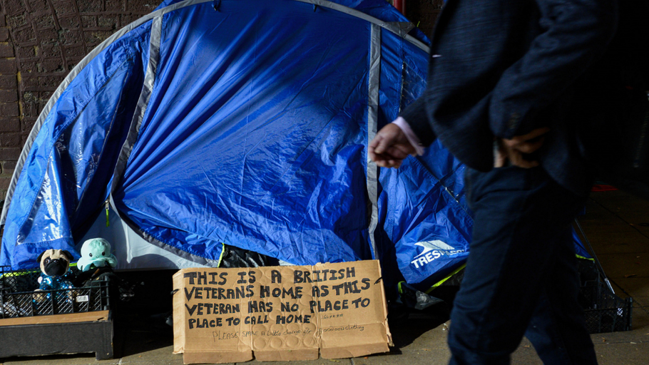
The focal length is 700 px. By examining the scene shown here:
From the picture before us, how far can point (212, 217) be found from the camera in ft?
10.6

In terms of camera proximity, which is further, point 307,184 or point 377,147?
point 307,184

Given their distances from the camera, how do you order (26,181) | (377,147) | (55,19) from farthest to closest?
1. (55,19)
2. (26,181)
3. (377,147)

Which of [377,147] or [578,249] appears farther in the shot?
[578,249]

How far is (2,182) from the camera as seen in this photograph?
5.29 metres

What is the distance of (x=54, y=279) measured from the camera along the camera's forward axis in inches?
115

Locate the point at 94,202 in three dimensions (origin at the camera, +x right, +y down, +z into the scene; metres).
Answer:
(-1.10, 0.09, 3.31)

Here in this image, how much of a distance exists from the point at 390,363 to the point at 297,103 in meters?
1.29

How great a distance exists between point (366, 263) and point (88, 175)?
4.47 ft

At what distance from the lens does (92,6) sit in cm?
518

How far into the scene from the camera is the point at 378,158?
1.68 m

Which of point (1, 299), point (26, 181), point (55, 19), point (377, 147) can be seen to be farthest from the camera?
point (55, 19)

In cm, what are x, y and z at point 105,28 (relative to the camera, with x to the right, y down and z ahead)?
(-165, -117, 523)

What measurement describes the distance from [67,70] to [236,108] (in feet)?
8.09

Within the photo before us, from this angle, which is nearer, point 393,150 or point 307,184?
point 393,150

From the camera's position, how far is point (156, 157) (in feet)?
11.0

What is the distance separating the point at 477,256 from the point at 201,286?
5.40 ft

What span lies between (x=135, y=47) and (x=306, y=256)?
51.7 inches

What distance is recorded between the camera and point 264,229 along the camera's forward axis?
3.21 metres

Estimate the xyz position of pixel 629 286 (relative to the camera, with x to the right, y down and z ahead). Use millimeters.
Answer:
(1563, 535, 3638)

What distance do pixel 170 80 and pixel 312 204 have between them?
3.05 feet

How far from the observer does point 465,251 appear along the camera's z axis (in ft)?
10.5

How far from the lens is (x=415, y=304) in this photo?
3134 millimetres
